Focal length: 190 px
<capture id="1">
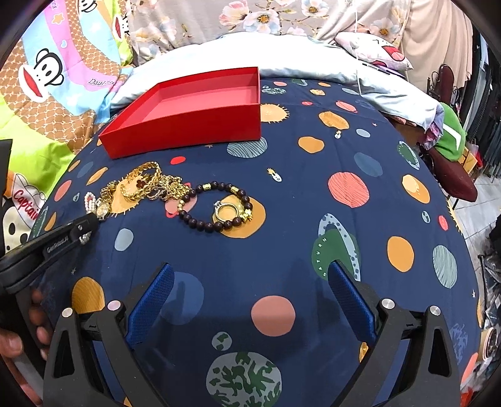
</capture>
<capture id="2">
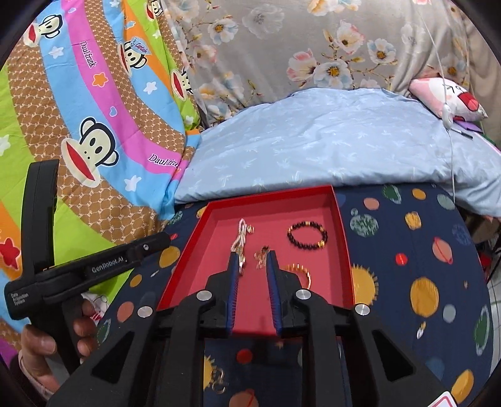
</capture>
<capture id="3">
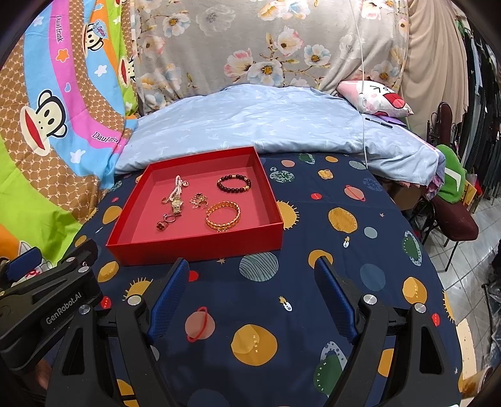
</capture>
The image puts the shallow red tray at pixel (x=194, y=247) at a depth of 22.7cm.
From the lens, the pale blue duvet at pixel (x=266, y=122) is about 59.0cm away.
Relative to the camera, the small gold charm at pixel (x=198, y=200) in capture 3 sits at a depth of 34.6cm.
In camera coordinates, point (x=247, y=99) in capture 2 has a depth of 102.2cm.
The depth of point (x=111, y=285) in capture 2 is 33.1cm.
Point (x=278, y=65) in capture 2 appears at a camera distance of 82.3cm.
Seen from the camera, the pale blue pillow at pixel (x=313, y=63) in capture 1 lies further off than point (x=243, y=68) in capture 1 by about 10.8cm.
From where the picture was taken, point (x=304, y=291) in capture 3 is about 20.7cm away.
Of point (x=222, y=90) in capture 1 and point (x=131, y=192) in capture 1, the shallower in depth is point (x=131, y=192) in capture 1.
